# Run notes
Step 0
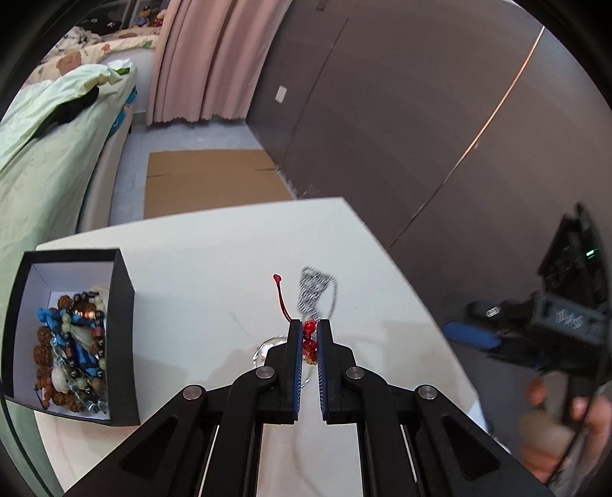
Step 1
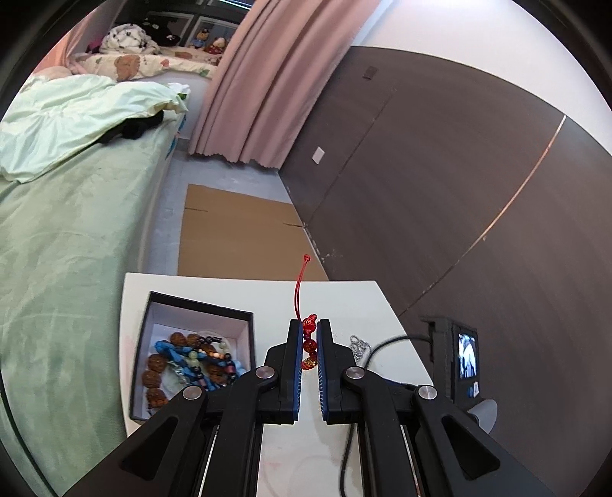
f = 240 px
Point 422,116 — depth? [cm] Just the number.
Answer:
73.7
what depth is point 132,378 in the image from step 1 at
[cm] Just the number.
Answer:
12.9
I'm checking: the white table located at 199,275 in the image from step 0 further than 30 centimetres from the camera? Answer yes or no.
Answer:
no
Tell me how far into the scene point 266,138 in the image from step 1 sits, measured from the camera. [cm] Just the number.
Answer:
146.0
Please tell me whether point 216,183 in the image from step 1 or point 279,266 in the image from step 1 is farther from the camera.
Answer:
point 216,183 in the image from step 1
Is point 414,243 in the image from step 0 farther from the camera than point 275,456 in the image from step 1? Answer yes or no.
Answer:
yes
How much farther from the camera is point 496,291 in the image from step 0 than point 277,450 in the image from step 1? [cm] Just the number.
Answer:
26.4
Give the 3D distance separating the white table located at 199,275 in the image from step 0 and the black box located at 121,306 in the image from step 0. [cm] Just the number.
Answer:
8.8
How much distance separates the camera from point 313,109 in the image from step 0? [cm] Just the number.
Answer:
88.3
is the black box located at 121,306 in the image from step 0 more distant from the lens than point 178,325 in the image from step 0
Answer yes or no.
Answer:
no
